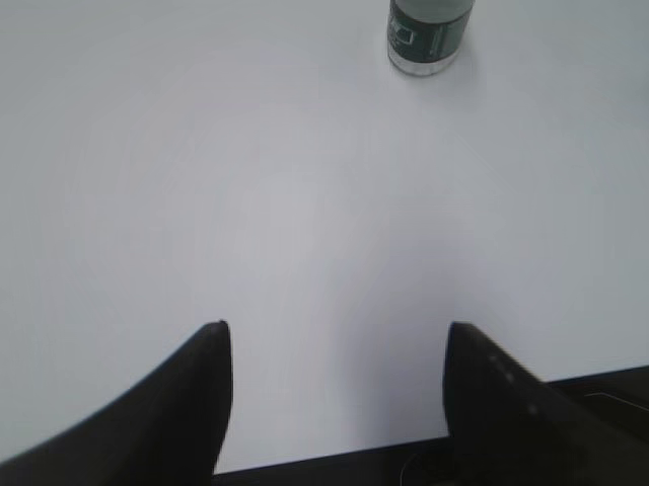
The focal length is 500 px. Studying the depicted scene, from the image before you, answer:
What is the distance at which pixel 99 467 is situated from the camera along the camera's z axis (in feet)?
0.211

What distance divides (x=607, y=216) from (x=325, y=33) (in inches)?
10.45

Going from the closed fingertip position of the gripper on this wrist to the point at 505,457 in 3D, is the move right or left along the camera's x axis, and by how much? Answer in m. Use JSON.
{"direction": "right", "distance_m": 0.027}

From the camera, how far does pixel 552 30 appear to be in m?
0.409

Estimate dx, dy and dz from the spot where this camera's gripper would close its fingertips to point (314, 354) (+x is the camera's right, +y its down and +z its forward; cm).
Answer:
(-1.0, 5.9, 24.4)

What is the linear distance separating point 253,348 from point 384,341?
9.7 cm

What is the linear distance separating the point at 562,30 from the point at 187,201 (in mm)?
333

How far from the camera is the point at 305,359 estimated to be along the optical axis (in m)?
0.364

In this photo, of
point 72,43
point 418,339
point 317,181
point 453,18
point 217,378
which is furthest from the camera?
point 72,43

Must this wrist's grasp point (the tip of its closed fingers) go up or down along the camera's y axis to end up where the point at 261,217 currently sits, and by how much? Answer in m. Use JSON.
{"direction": "up", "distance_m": 0.042}

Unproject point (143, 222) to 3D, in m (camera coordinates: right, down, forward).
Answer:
(-0.143, -0.002, 0.397)

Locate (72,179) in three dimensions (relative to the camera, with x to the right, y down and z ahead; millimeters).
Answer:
(-205, -37, 409)

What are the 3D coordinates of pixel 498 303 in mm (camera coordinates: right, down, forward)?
(126, 57, 363)

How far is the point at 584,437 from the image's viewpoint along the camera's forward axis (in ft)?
0.236

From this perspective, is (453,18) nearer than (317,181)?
Yes

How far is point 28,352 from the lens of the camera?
37.9cm

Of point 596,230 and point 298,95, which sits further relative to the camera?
point 298,95

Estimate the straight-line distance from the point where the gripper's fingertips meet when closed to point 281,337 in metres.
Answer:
0.256

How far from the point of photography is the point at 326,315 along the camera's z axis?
37.0cm

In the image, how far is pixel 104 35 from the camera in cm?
43.8

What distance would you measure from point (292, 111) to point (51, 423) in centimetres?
29.7

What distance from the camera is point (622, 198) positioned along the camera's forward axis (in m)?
0.375

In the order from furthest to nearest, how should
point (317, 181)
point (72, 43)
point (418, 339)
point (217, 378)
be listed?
point (72, 43)
point (317, 181)
point (418, 339)
point (217, 378)

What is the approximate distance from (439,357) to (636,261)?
15.9cm

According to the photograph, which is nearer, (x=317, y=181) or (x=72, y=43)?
(x=317, y=181)

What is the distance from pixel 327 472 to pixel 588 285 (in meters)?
0.228

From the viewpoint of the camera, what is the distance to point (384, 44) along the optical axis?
41.7 centimetres
